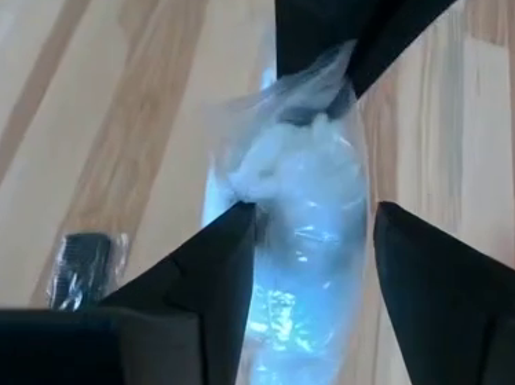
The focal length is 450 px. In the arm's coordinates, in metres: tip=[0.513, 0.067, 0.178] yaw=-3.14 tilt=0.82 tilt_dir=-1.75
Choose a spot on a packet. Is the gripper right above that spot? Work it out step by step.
Packet: pixel (300, 189)
Going straight down, the gripper lands at: (310, 225)
Offset right in the image ≈ -0.004 m
Offset up in the image ≈ 0.008 m
Image right, in the arm's axes = (cos(yaw), sin(yaw)) = (cos(-3.14), sin(-3.14)) = (-1.000, -0.002)
Image up, in the arm's axes = (-sin(yaw), cos(yaw)) = (0.002, -1.000)
Move = offset right * image right + offset up * image up = -0.004 * (-1.000, -0.002) + 0.008 * (0.002, -1.000) = (0.004, -0.008) m
New position = tip + move = (0.513, 0.067) + (0.004, -0.008) = (0.517, 0.059) m
Distance to move = sqrt(0.004^2 + (-0.008)^2) = 0.009 m
Lined up (within 0.02 m)? 0.009 < 0.02, so yes
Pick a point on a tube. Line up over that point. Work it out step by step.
Tube: pixel (83, 261)
Going straight down, the gripper lands at: (310, 225)
Offset right in the image ≈ -0.092 m
Offset up in the image ≈ 0.021 m, ignoring height (the point only appears below the landing spot because of the viewpoint)
Image right, in the arm's axes = (cos(yaw), sin(yaw)) = (cos(-3.14), sin(-3.14)) = (-1.000, -0.002)
Image up, in the arm's axes = (-sin(yaw), cos(yaw)) = (0.002, -1.000)
Move = offset right * image right + offset up * image up = -0.092 * (-1.000, -0.002) + 0.021 * (0.002, -1.000) = (0.092, -0.021) m
New position = tip + move = (0.513, 0.067) + (0.092, -0.021) = (0.605, 0.046) m
Distance to move = sqrt(0.092^2 + (-0.021)^2) = 0.094 m
Lined up to begin with (within 0.02 m)? 0.094 >= 0.02, so no
